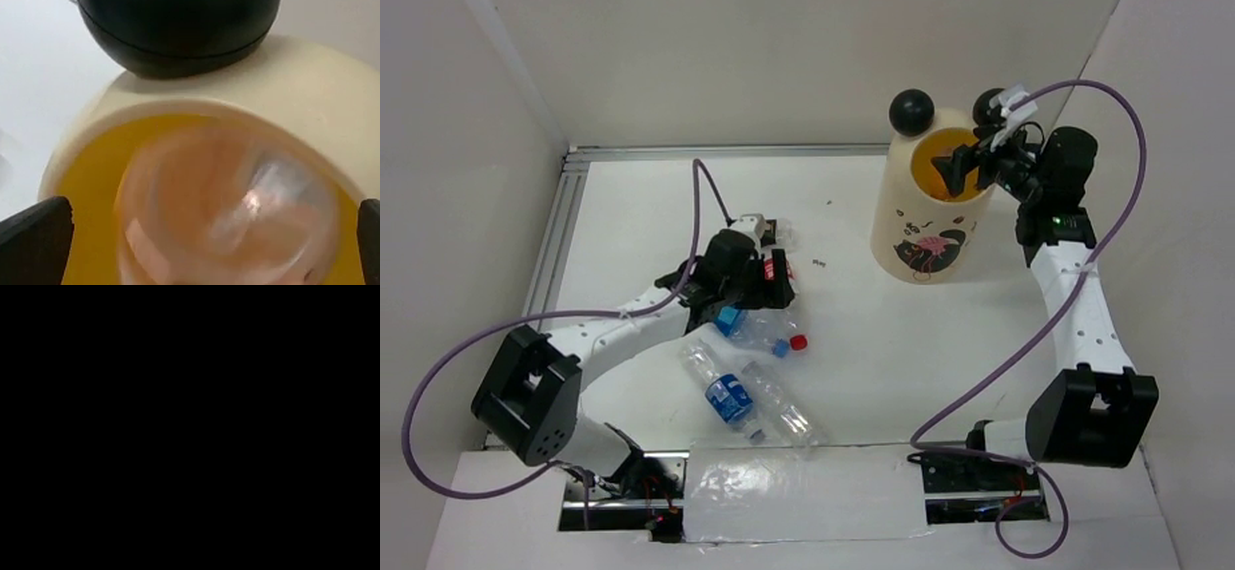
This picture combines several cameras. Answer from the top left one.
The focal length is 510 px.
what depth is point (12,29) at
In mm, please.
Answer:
644 millimetres
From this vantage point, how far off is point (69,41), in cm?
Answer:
64.4 centimetres
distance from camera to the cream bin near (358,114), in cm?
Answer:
17.6 centimetres
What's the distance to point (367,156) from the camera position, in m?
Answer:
0.167 metres
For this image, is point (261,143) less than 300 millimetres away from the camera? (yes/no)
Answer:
Yes
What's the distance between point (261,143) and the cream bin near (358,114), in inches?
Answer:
1.4 inches
